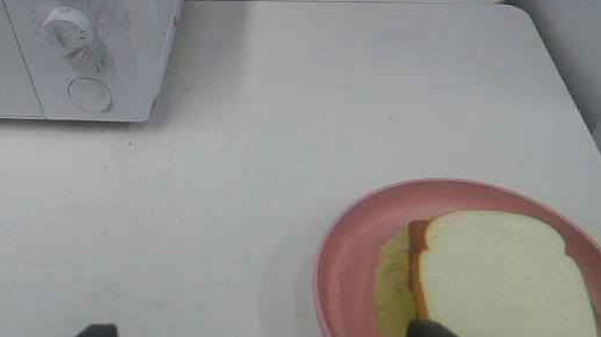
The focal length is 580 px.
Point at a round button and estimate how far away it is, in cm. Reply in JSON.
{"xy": [89, 94], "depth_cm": 50.0}
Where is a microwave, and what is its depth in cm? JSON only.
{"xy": [45, 36], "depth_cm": 44.3}
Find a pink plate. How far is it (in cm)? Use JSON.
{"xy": [347, 261], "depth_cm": 42.4}
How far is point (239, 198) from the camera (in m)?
0.479
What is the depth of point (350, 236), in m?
0.434
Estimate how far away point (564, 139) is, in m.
0.525
